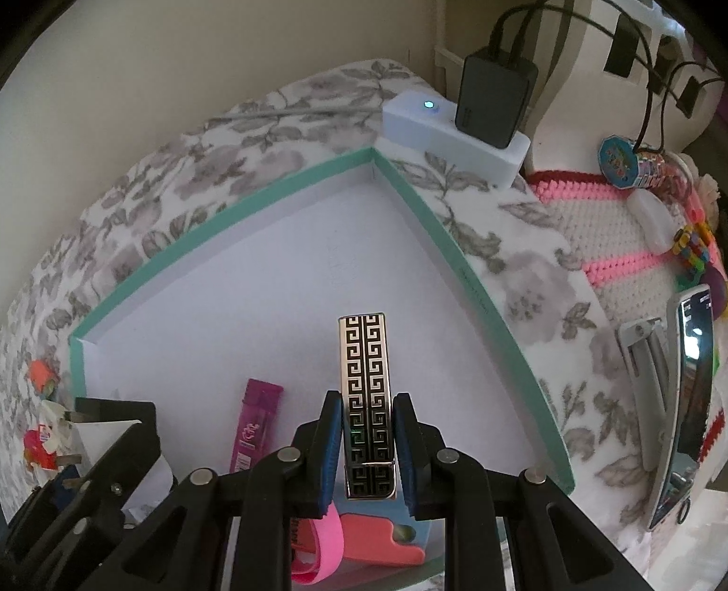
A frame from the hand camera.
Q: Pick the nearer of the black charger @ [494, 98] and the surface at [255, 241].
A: the black charger @ [494, 98]
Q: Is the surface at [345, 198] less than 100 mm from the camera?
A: No.
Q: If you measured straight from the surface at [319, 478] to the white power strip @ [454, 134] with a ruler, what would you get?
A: About 216 mm, straight-line.
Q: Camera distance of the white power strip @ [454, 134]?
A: Maybe 180 mm.
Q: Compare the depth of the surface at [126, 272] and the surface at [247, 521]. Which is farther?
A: The surface at [126, 272] is further away.
